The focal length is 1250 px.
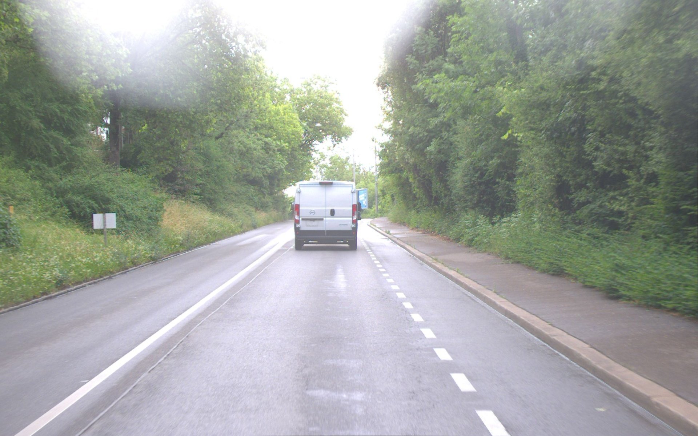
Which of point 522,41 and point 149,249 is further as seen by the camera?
point 149,249

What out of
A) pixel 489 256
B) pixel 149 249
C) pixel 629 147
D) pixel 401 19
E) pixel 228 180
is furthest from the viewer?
pixel 228 180

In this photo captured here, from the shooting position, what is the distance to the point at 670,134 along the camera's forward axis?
17056 millimetres

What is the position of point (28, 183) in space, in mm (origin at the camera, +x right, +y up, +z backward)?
(-8578, 817, -33627)

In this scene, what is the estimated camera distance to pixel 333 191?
3911cm

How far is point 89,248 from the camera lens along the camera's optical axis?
28.8 m

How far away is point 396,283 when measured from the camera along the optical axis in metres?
23.2

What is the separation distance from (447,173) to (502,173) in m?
9.88

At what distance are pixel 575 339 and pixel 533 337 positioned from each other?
1.35 metres

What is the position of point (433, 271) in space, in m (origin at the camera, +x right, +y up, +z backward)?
(1.90, -1.26, -27.14)

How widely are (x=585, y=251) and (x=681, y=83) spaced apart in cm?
741

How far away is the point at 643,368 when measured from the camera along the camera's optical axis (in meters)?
10.7

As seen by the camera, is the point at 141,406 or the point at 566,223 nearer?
the point at 141,406

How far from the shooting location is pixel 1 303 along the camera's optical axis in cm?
1957

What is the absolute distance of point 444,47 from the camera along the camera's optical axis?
44612 mm

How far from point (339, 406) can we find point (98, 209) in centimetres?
2771

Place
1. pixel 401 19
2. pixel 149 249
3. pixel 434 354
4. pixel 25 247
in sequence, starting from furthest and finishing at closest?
pixel 401 19, pixel 149 249, pixel 25 247, pixel 434 354

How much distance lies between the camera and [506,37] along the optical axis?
30.0 metres

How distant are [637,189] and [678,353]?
38.2 feet

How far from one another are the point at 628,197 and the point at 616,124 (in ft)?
9.98

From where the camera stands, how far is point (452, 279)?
24.4 m

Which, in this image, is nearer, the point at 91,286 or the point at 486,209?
the point at 91,286

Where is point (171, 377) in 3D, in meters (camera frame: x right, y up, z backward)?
(-1.53, -1.42, -10.85)
